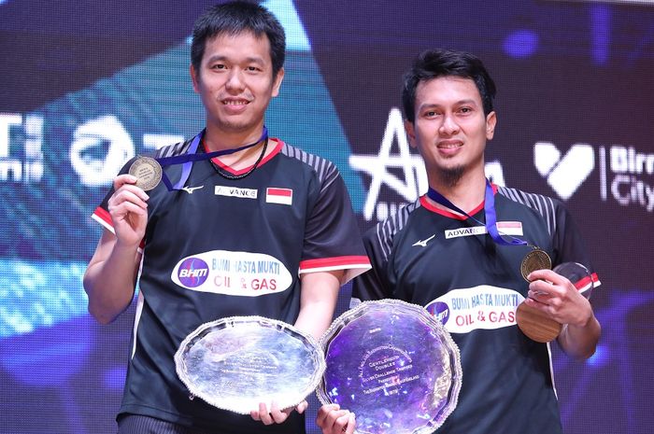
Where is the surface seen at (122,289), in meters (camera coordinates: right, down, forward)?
(-0.48, 0.17, 4.53)

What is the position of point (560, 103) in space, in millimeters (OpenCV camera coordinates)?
(906, -443, 7539)

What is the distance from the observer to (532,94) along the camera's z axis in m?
7.52

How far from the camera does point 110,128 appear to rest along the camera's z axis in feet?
22.7

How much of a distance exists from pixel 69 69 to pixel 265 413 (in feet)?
10.6

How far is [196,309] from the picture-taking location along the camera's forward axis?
4430 mm

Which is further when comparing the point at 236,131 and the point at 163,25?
the point at 163,25

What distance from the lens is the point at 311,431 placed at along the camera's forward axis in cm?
689

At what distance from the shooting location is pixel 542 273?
4.51 metres

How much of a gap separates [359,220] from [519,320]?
240cm

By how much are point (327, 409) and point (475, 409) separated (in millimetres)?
526

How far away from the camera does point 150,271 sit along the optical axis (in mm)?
4582

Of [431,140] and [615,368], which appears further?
[615,368]

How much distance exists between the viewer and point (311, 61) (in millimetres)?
7305

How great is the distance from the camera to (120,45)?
279 inches

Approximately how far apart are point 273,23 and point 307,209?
1.73 feet

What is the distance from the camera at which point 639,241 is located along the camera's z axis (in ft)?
24.4

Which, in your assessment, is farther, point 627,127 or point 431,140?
point 627,127

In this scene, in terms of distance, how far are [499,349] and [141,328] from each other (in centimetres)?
92

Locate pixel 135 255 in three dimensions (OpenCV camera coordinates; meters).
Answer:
(-0.45, 0.09, 4.55)

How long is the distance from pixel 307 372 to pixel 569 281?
723mm
